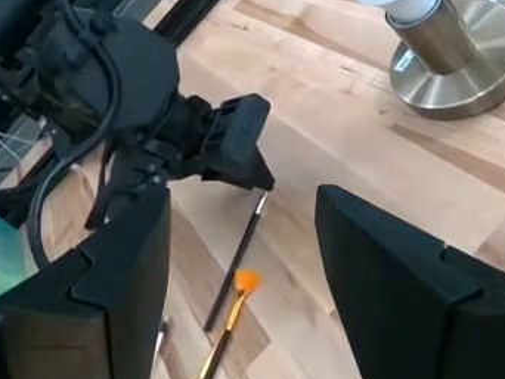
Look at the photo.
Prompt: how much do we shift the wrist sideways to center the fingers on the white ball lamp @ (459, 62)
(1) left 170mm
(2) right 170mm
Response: 2

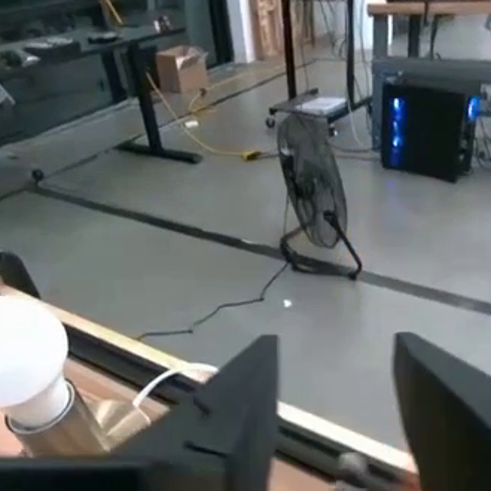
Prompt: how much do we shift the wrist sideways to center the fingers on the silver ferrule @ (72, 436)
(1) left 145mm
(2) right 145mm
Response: 1

